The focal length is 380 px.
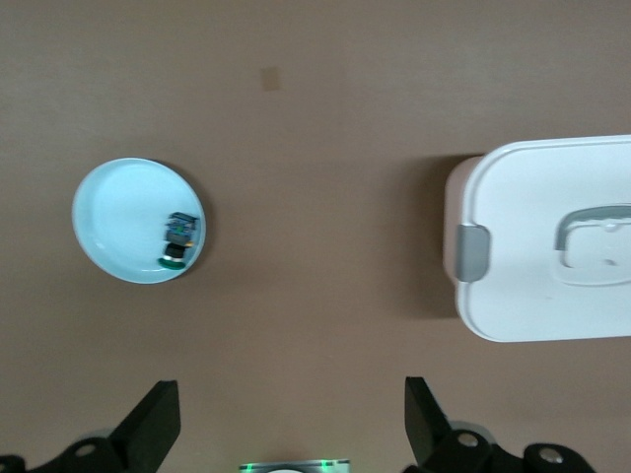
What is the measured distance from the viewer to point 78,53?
505 millimetres

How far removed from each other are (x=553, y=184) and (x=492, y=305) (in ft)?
0.486

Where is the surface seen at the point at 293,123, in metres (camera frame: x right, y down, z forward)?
(-0.035, -0.163, 0.533)

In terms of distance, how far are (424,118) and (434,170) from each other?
0.246 ft

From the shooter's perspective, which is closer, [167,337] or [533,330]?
[533,330]

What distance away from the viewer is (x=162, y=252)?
577 millimetres

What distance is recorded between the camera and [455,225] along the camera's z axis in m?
0.438

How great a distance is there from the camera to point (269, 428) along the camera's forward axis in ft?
2.181

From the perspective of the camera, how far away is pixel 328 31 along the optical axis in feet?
1.649

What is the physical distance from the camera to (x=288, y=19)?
0.498 m

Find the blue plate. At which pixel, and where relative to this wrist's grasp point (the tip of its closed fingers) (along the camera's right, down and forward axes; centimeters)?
(118,212), offset (-28.5, -10.4, 39.7)

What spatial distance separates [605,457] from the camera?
2.273 feet

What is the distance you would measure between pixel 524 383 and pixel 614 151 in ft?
1.402

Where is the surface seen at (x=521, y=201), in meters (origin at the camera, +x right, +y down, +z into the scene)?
(0.217, -0.042, 0.407)

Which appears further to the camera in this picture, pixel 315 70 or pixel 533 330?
pixel 315 70

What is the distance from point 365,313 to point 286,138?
296mm

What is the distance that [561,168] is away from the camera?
1.298ft

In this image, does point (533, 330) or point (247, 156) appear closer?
point (533, 330)
